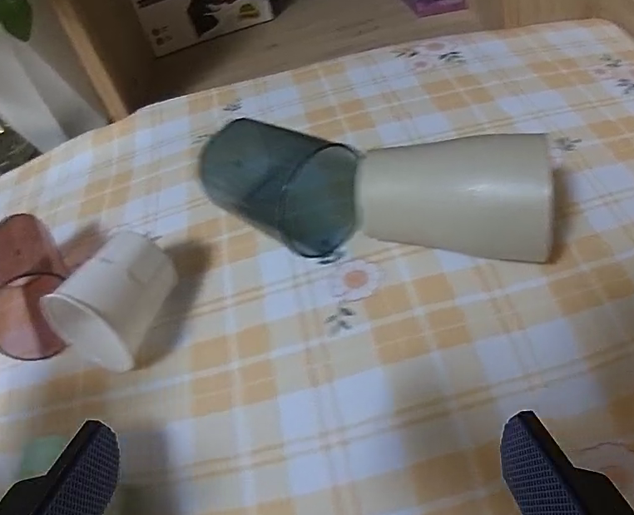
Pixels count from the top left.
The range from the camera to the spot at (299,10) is 64.4 centimetres.
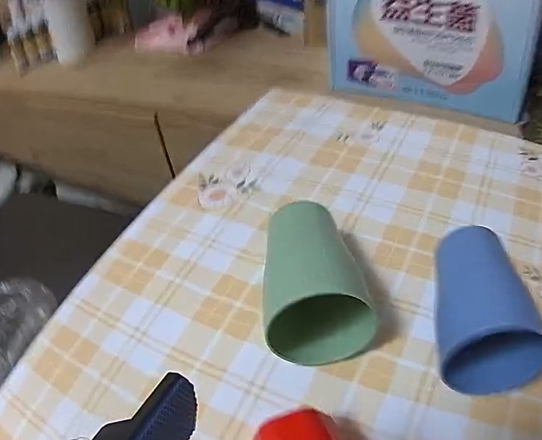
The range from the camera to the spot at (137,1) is 97.5 centimetres.
